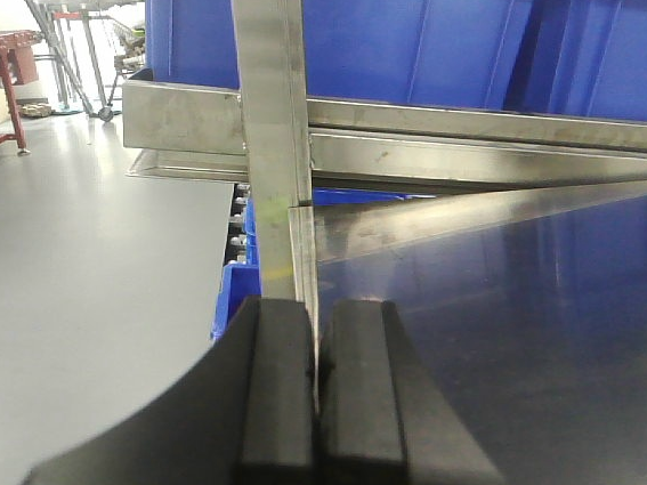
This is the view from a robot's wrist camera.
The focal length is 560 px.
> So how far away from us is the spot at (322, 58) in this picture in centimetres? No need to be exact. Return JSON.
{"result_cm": 64}
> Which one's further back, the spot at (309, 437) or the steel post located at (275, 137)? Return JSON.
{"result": "steel post located at (275, 137)"}
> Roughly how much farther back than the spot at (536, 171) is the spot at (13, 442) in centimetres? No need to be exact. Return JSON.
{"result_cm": 54}
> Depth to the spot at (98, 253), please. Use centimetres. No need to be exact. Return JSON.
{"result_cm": 201}
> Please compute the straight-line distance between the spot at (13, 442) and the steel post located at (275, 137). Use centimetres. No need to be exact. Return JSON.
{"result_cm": 100}
